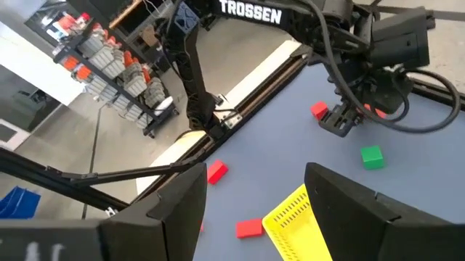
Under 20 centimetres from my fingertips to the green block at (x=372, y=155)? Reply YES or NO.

NO

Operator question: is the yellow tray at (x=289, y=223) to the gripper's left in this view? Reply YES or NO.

NO

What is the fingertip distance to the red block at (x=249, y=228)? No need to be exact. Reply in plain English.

Straight-line range from the fingertips to the red block at (x=249, y=228): 41 centimetres.

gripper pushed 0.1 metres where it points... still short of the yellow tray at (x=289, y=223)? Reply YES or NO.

YES

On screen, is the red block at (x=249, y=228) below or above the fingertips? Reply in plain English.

In the image, the red block at (x=249, y=228) is below the fingertips.

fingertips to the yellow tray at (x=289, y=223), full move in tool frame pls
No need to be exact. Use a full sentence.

It's 9 centimetres to the right, 26 centimetres down and 26 centimetres forward.

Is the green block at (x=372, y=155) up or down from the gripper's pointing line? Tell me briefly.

Move the gripper down.

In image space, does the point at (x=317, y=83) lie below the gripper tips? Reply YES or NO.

NO.

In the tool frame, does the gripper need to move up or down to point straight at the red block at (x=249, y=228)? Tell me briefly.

You'd move down.

